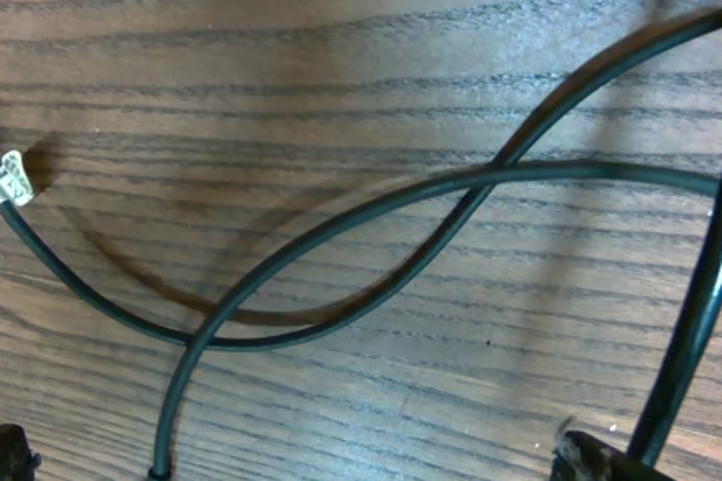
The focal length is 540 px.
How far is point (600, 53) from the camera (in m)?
0.113
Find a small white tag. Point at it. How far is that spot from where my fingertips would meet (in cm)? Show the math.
Where the fingertips would meet: at (289, 455), depth: about 9.5 cm
Small white tag: at (14, 180), depth: about 12.5 cm
Forward = object depth - fingertip depth = 12.5 - 9.5 = 3.0 cm
Right of the fingertips: about -6.5 cm
Down from the fingertips: about -5.4 cm
Straight-line distance = sqrt(forward^2 + right^2 + down^2) = sqrt(3.0^2 + (-6.5)^2 + (-5.4)^2) = 9.0 cm
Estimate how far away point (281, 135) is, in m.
0.127
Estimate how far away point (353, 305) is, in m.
0.137
